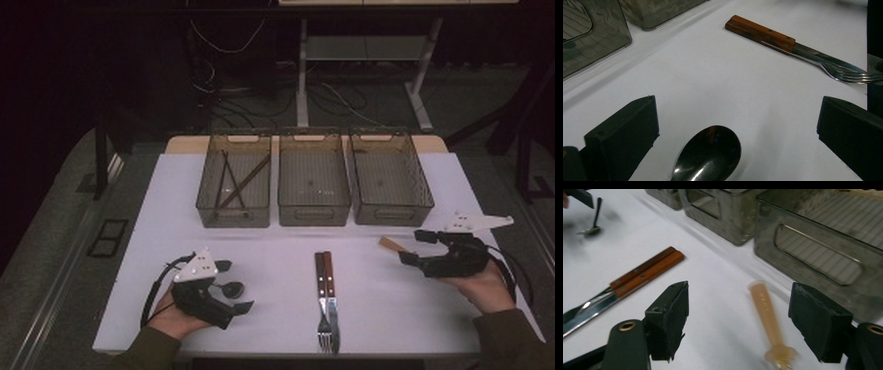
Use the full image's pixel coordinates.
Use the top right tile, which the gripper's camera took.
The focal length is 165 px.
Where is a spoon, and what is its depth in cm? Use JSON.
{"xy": [709, 155], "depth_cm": 11.1}
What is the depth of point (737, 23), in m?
0.23
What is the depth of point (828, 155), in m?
0.14
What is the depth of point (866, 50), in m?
0.25
